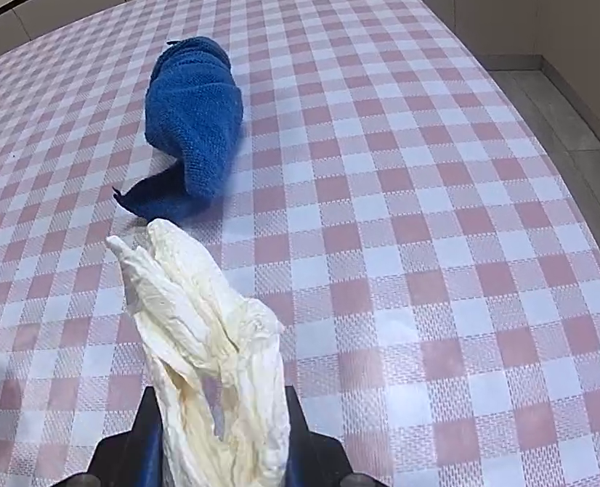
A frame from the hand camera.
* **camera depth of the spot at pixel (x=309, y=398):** 14.4cm
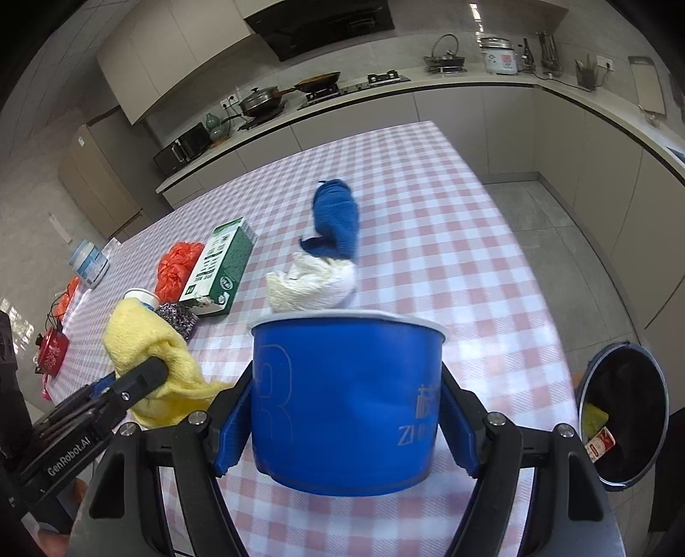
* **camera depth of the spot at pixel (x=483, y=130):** 127.0cm
